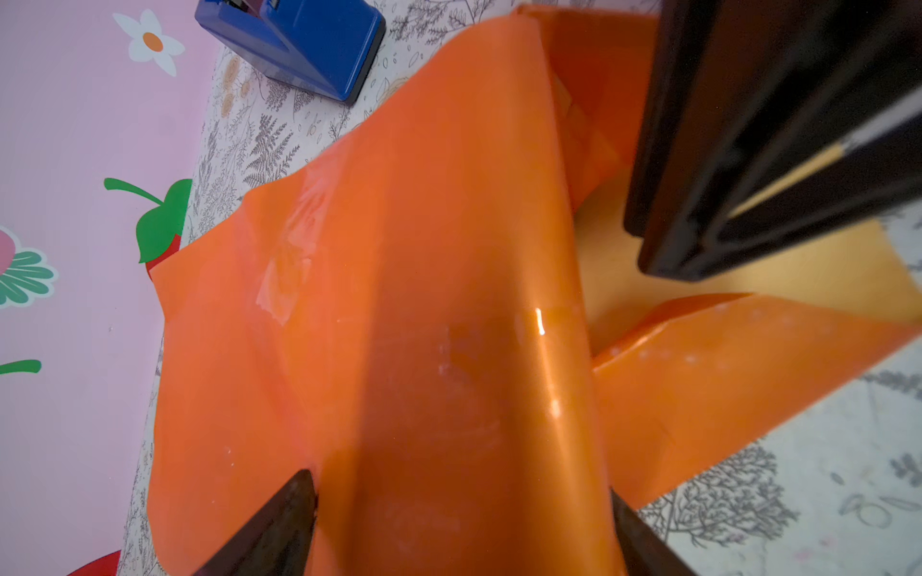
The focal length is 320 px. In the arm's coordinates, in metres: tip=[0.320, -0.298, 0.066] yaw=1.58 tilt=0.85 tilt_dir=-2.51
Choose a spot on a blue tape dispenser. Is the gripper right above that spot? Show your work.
Blue tape dispenser: at (312, 42)
Where the gripper would land: (519, 443)
Gap right in the picture ≈ -0.111 m
Gap up in the picture ≈ 0.219 m
Picture right, in the arm's axes = (cos(yaw), sin(yaw)) = (cos(1.58), sin(1.58)) = (-0.009, 1.000)
Picture up, in the arm's axes = (-sin(yaw), cos(yaw)) = (-1.000, -0.009)
Move = gap right × picture right + gap up × picture up = -0.111 × (-0.009, 1.000) + 0.219 × (-1.000, -0.009) = (-0.218, -0.113) m
New position = tip + move = (0.320, -0.298) + (-0.218, -0.113) = (0.102, -0.411) m
Distance to move = √((-0.218)² + (-0.113)²) = 0.246 m
Lined up (within 0.02 m)? 0.246 ≥ 0.02, so no
